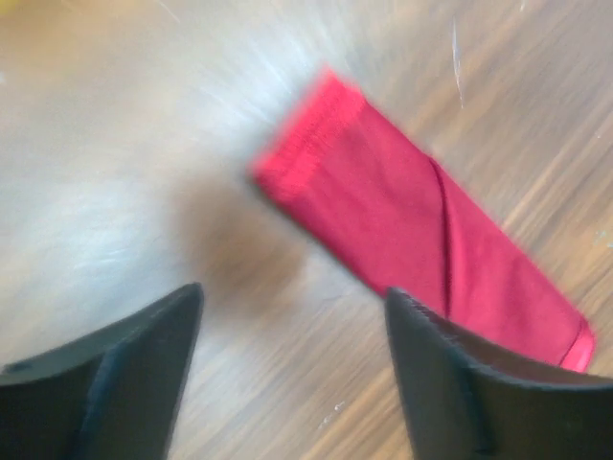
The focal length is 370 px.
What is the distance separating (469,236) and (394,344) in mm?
116

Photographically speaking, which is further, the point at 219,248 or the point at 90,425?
the point at 219,248

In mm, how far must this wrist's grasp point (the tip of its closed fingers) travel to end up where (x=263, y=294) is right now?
62

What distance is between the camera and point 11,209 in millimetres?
173

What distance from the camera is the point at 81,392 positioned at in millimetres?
71

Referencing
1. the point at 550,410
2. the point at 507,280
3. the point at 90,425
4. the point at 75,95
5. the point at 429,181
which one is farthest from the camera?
the point at 507,280

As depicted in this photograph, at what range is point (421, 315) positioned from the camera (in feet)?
0.359

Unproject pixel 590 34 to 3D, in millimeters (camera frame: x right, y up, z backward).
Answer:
(173, 124, -231)

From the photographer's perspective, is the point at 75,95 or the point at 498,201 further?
the point at 498,201

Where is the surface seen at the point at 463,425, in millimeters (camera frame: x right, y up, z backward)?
(31, -39, -75)

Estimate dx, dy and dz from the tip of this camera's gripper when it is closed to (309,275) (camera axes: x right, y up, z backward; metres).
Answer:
(0.007, 0.000, -0.063)

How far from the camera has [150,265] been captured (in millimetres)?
191

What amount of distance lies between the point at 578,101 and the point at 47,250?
0.318m

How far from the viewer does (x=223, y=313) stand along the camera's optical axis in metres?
0.203

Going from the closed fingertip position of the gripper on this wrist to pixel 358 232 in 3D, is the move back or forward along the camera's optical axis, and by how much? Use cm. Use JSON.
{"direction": "forward", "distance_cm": 4.9}

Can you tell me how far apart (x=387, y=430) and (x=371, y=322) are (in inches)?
3.01

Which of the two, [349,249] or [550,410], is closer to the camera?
[550,410]

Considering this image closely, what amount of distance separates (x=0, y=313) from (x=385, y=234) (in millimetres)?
196

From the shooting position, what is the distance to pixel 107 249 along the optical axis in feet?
0.608

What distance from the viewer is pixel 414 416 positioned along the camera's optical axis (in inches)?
4.28

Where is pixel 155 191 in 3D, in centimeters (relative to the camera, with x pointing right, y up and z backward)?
(-7.9, 2.1, -18.6)

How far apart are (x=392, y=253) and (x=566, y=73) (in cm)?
16.0

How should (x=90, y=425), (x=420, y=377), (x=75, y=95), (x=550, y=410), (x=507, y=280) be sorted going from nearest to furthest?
1. (x=550, y=410)
2. (x=90, y=425)
3. (x=420, y=377)
4. (x=75, y=95)
5. (x=507, y=280)

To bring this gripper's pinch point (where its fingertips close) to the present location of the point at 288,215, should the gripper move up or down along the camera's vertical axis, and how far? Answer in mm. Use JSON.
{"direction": "up", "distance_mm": 34}

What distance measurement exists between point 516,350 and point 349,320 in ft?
0.389

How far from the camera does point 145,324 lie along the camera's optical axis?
0.100 meters

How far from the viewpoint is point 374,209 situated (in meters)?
0.197
